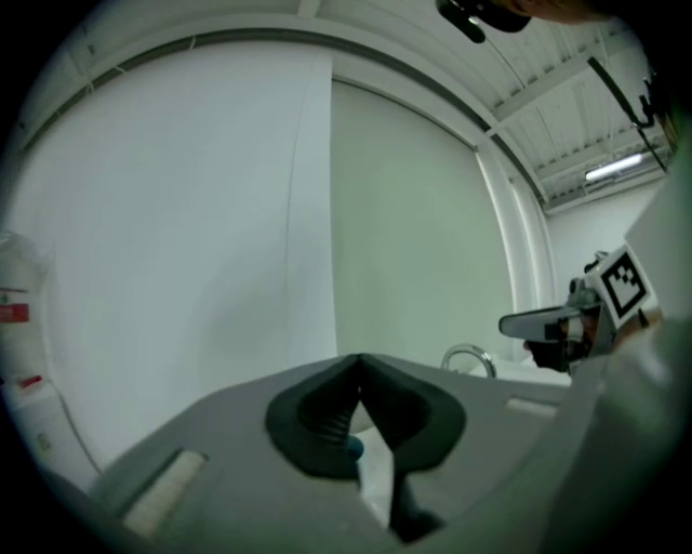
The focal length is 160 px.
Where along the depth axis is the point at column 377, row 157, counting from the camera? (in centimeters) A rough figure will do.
Close to 64 cm.
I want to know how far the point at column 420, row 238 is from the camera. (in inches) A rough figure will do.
Roughly 26 in.
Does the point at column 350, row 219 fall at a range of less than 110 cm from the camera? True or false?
true
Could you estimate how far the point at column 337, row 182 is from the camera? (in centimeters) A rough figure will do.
Roughly 54 cm from the viewpoint.
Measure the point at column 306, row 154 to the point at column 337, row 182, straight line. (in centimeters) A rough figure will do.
Estimated: 18 cm.
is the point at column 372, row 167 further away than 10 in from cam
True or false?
true
